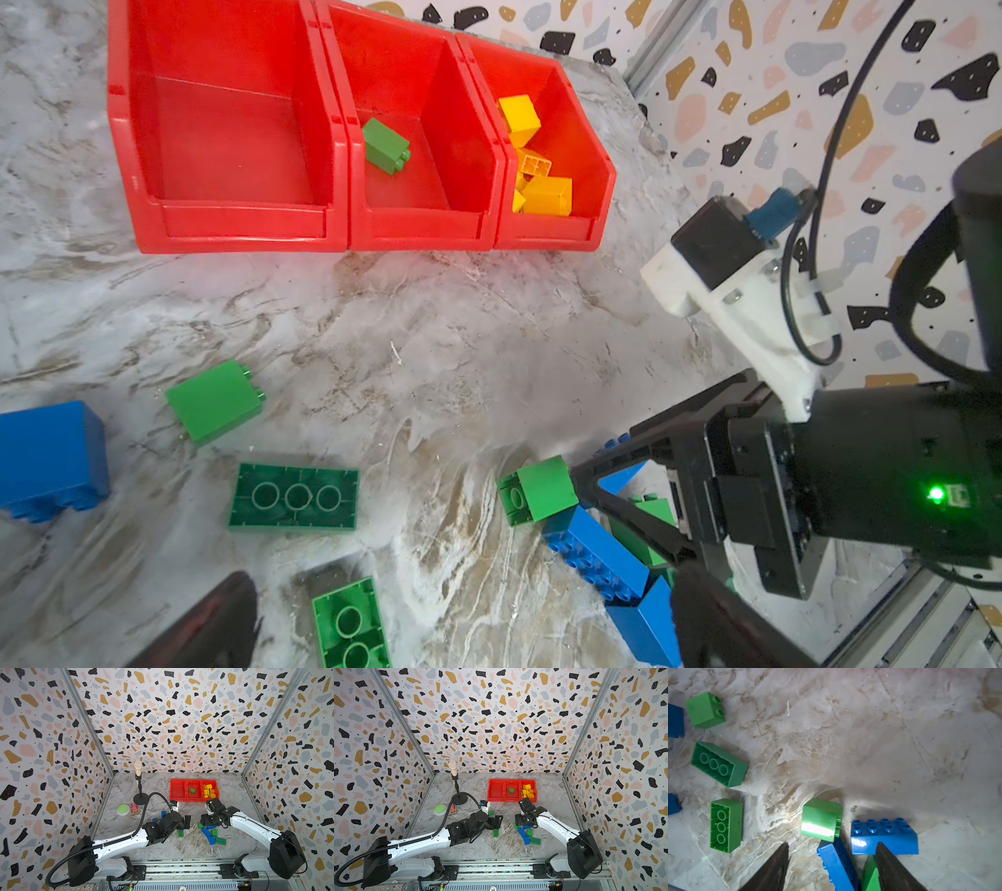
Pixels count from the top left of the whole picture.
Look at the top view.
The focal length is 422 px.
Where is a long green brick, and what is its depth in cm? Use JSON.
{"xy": [352, 643], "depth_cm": 21.1}
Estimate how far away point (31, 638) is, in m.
0.183
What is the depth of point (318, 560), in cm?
23.8
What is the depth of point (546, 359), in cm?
36.3
